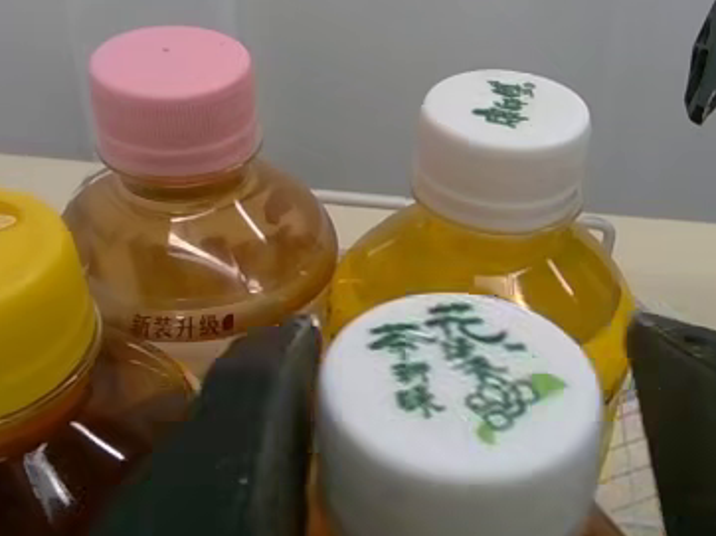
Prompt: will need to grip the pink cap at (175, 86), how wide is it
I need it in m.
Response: 0.028 m

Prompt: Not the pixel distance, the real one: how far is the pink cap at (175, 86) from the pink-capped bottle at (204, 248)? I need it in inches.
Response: 1.3 in

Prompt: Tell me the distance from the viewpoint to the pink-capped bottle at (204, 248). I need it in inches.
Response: 5.9 in

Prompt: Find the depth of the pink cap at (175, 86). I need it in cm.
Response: 13.4 cm

